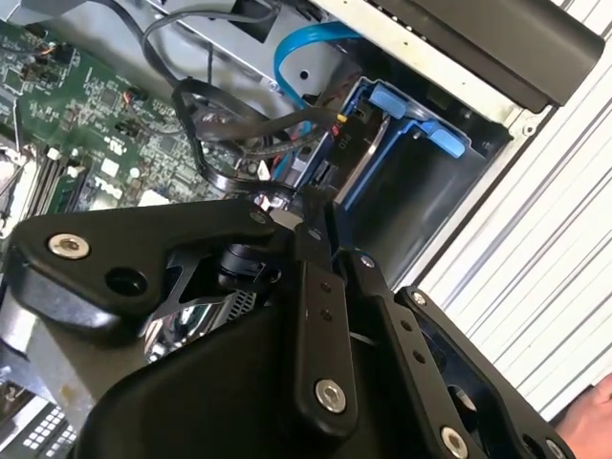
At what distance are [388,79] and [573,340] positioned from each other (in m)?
0.344

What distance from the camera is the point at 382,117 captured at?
17.3cm

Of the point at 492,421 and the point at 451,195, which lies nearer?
the point at 492,421

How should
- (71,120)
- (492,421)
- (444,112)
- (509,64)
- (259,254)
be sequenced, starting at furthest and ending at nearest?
(71,120) → (444,112) → (509,64) → (259,254) → (492,421)

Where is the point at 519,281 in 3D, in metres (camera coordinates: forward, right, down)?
(0.350, 0.200, 0.050)

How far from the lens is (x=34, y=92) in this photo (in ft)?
1.029

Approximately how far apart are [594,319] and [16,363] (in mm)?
437

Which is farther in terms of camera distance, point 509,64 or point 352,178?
point 352,178

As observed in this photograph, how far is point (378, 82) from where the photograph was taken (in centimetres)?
16.6

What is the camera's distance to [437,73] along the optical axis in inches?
5.87

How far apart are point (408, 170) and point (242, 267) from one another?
20.2cm

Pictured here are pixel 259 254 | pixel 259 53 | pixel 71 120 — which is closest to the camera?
pixel 259 254

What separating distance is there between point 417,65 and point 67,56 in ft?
0.953

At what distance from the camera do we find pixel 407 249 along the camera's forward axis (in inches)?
7.80

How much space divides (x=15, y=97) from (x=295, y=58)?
25.9 cm

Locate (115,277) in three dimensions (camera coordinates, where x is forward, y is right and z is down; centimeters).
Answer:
(7.3, -3.7, 1.0)

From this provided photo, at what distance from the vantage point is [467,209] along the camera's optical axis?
168 millimetres

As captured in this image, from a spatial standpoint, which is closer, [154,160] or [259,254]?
[259,254]

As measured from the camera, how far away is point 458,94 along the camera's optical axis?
150 mm

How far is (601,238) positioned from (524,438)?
0.330 metres

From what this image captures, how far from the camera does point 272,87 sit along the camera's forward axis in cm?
30.2

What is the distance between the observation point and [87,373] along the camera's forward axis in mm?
63

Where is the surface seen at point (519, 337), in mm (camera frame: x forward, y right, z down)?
(366, 210, 107)
